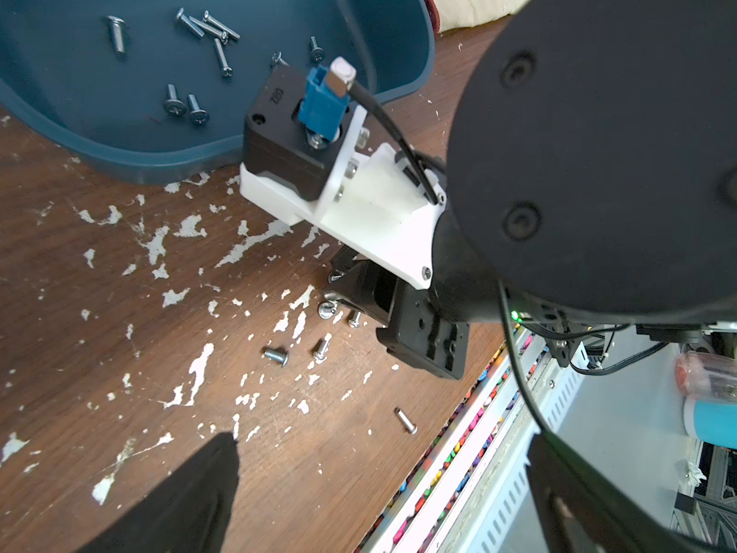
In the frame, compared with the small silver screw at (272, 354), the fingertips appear lower.
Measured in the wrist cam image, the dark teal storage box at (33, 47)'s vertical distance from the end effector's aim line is 0.113 m up.
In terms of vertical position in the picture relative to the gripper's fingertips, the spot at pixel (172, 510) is further down.
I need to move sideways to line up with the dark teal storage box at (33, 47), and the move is 0.176 m to the left.
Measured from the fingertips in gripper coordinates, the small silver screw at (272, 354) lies 0.071 m to the left, 0.050 m down and 0.099 m forward.
